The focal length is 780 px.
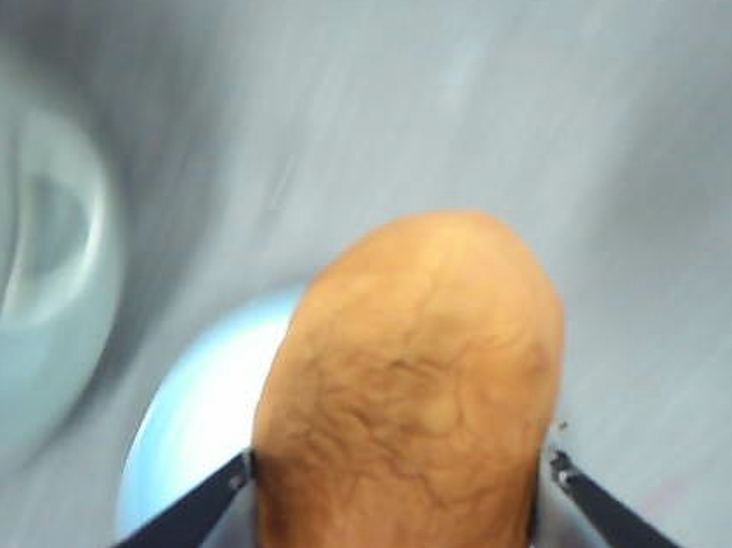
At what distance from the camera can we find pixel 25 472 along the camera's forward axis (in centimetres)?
39.8

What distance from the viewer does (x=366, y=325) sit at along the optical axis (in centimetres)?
11.6

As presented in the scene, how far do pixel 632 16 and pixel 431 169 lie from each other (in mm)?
126

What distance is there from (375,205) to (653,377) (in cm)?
16.0

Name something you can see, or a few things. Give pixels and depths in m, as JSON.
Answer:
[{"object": "potato", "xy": [410, 427], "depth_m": 0.112}, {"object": "steamer", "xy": [21, 304], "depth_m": 0.302}, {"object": "plate", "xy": [184, 427], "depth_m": 0.382}]

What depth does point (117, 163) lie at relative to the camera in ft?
1.36

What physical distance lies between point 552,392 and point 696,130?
0.30 metres

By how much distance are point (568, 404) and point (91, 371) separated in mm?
229

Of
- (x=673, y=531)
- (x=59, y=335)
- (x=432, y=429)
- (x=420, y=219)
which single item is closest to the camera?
(x=432, y=429)

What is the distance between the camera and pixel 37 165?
295 millimetres

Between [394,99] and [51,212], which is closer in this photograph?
[51,212]

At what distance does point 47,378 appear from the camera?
34.5cm

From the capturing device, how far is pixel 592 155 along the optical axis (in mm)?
387

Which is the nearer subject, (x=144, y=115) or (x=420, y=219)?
(x=420, y=219)

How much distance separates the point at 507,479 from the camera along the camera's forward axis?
4.51 inches

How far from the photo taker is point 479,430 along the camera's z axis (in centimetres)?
11.3

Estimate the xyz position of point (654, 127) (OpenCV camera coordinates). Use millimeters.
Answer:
(142, -72, 386)

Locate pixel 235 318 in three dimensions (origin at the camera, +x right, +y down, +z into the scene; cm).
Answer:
(-6.2, 2.1, 37.1)
